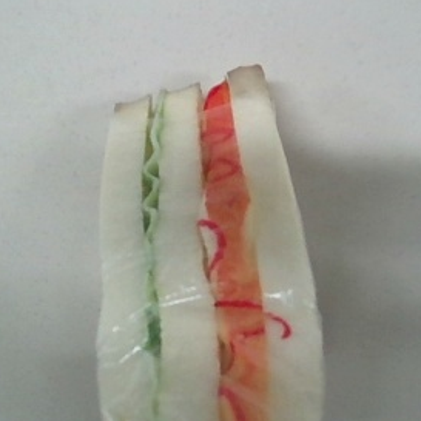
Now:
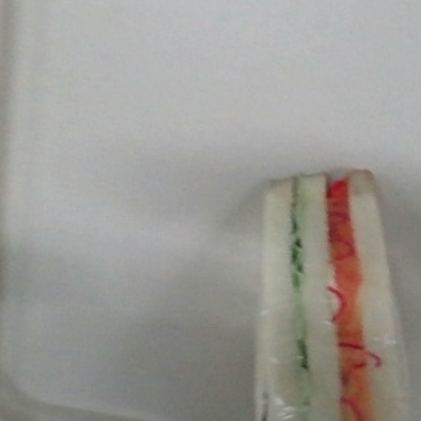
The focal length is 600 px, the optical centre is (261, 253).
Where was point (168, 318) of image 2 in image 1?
[30, 293]
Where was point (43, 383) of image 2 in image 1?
out of view
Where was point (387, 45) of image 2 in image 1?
out of view
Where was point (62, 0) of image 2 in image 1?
out of view
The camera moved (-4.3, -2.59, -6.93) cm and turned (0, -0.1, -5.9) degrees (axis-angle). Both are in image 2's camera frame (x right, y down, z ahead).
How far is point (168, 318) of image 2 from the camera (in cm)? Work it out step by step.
Same point in image 1: (30, 293)
Lens distortion: small
With the camera's turn undone = (30, 293) rotated by (0, 0.1, 5.9) degrees = (28, 269)
Disparity in x = 28 - 168 = -140 px
Pixels from centre = 28 - 261 = -233 px
Depth = (focal length × move right - pixels from centre × move ahead) / disparity = (600 × (-4.3) - (-233) × (-6.93)) / (-140) = (-2580 - 1614.69) / (-140) = -4194.69 / (-140) = 30.0 cm
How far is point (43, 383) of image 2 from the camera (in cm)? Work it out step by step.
Same point in image 1: out of view, so can't triangulate
Estimated depth ≈ 31.1 cm
